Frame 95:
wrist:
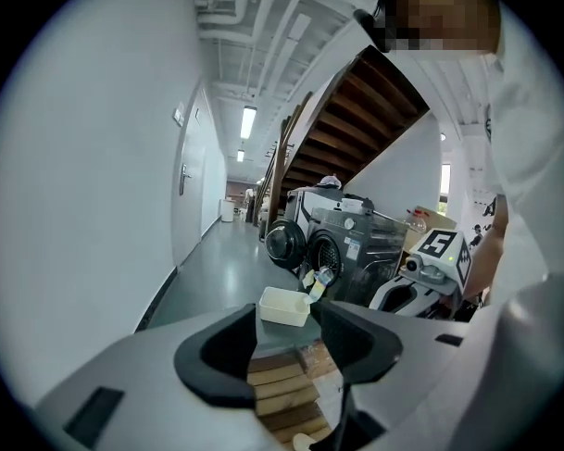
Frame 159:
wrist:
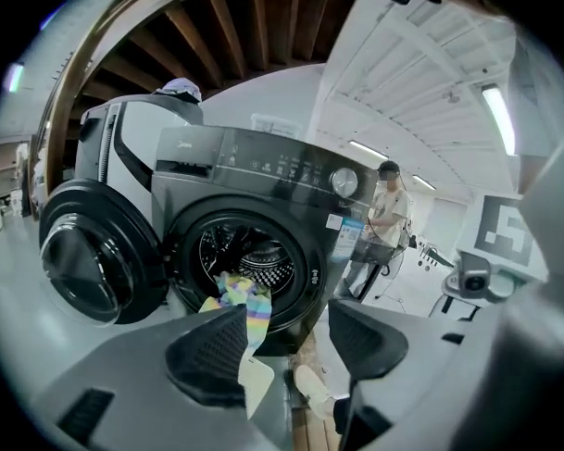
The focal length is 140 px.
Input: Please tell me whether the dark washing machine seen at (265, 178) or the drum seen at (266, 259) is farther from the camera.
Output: The drum.
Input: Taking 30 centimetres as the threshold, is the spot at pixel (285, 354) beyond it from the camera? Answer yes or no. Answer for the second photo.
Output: Yes.
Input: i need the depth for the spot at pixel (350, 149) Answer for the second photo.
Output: Roughly 384.9 centimetres.
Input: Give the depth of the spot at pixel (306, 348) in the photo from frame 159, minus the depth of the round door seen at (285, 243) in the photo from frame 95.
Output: -60.1 centimetres.
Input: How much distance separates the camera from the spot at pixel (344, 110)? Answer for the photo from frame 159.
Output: Roughly 224.2 centimetres.
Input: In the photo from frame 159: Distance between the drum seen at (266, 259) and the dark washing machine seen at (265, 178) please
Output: Roughly 62.5 centimetres.
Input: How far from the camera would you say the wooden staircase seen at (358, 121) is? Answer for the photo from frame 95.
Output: Roughly 151.0 centimetres.
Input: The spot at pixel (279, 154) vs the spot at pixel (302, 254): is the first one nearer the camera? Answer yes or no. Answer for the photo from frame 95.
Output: No.
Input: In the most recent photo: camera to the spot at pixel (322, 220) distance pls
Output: Roughly 32.2 centimetres.
